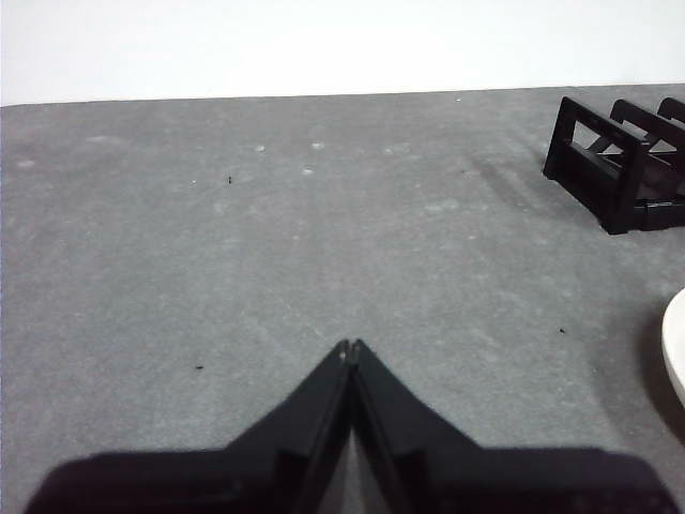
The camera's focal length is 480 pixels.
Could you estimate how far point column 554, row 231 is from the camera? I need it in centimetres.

40.6 centimetres

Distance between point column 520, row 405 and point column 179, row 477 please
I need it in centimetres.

24.1 centimetres

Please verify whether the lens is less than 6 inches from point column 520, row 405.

no

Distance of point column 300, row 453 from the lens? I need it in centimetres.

7.2 centimetres

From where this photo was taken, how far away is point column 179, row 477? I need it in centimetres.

5.4 centimetres

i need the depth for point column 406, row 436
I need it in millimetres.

82 millimetres

